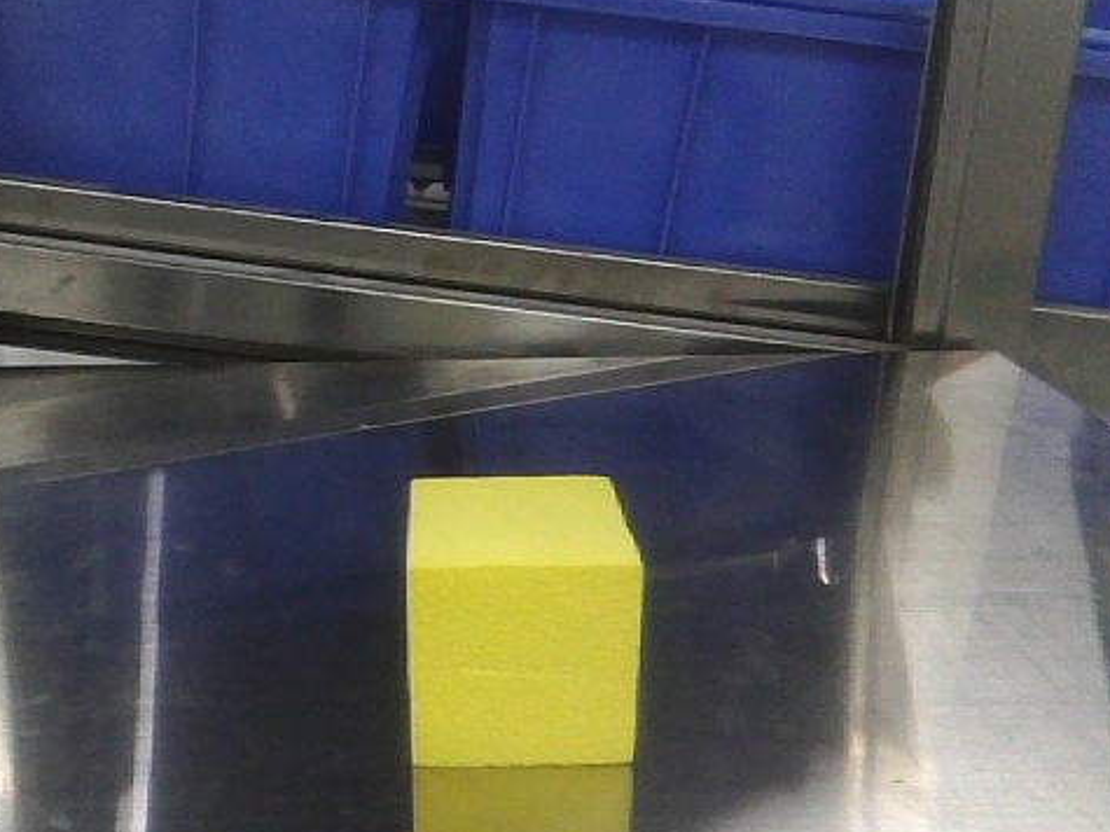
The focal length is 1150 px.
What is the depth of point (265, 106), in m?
0.719
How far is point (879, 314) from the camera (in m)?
0.707
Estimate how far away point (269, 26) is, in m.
0.702
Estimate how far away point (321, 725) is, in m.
0.334
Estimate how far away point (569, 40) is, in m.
0.682
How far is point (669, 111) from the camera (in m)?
0.697
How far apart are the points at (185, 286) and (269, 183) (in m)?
0.120
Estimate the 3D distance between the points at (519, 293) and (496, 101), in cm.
11.7
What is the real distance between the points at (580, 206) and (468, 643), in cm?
49.3
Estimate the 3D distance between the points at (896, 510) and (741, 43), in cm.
29.7
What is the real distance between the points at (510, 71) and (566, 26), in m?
0.041
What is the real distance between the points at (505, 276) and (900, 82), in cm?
26.3
